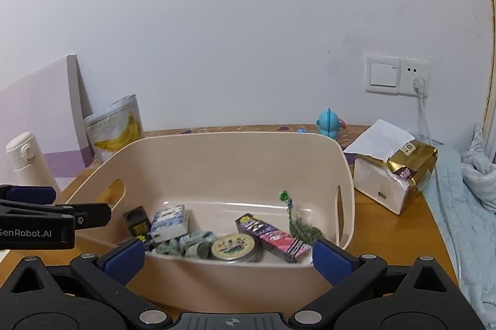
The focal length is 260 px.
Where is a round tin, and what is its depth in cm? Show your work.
Position in the image: (231, 247)
Edges: (211, 249), (255, 247)
Size in the image = sqrt((255 - 211)^2 + (249 - 247)^2) = 44 px
Physical size: about 5.3 cm
Depth = focal length * physical size / size in the image = 260 * 5.3 / 44 = 31.3 cm
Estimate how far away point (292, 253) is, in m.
0.261
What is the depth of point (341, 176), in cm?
26.3
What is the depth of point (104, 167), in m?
0.331
